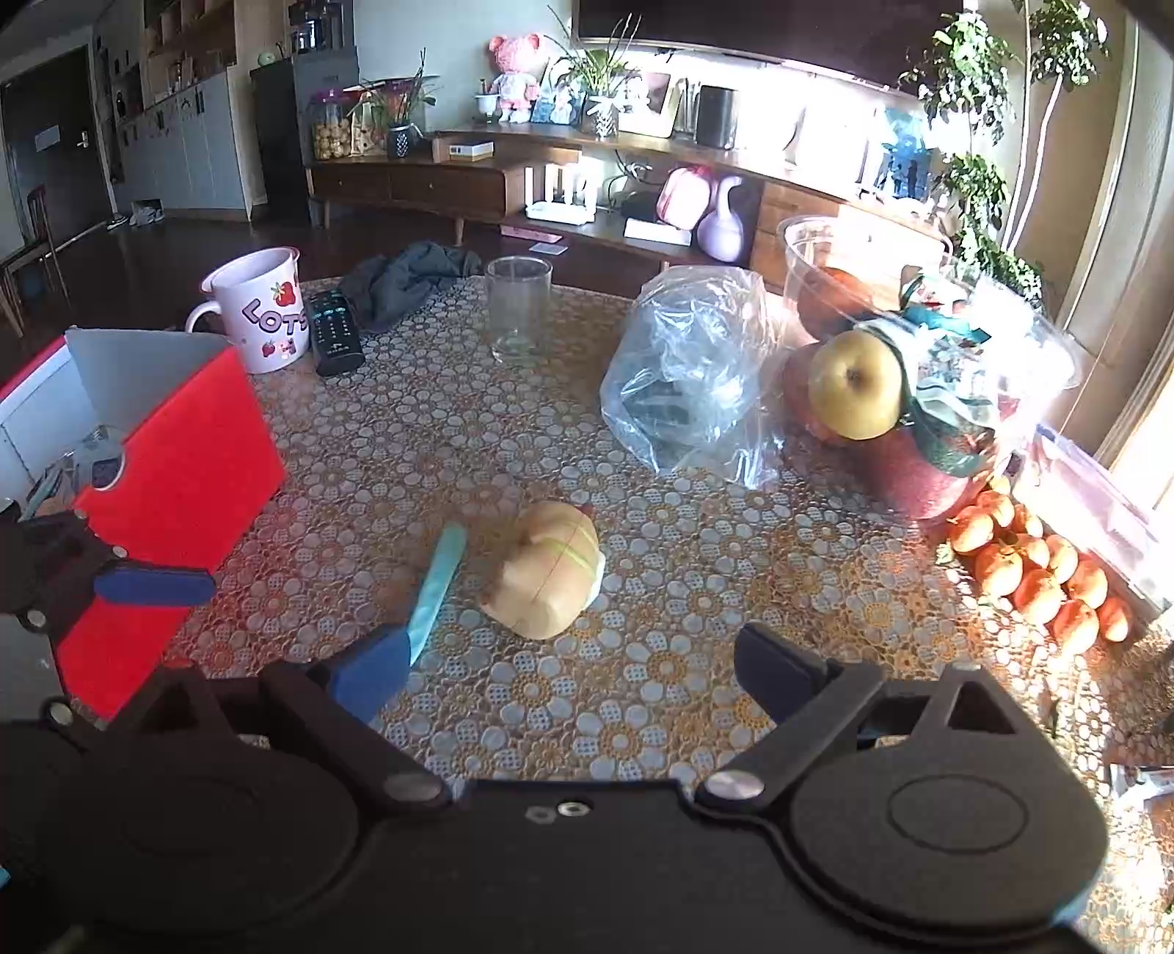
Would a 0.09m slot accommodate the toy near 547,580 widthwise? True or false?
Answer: true
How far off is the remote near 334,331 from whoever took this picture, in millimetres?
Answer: Close to 445mm.
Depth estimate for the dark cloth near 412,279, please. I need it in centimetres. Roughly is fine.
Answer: Maybe 50cm.
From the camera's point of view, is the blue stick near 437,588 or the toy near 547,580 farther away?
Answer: The blue stick is deeper.
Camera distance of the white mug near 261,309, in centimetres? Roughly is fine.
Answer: Depth: 39cm.
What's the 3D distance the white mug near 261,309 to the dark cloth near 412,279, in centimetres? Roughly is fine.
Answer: Somewhere around 16cm.
